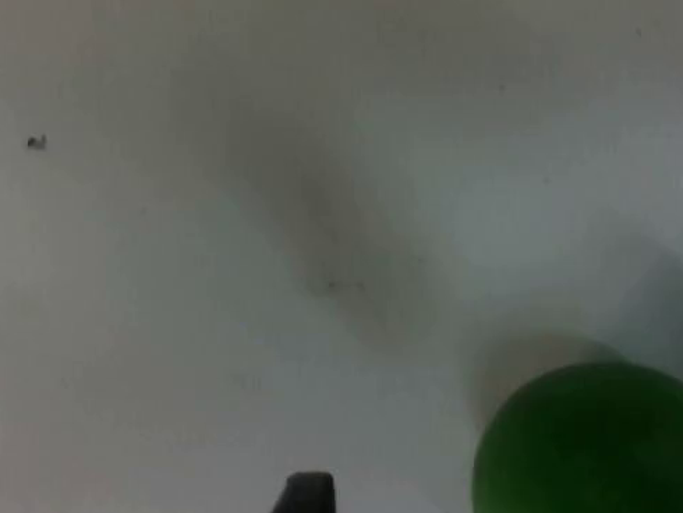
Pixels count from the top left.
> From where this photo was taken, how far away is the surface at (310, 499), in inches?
4.2 in
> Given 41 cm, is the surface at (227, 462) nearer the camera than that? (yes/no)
yes
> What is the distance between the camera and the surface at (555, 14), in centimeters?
15.9 cm
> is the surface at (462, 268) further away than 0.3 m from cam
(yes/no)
no
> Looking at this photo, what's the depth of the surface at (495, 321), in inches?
6.5 in
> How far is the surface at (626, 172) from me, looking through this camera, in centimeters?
16.0 cm
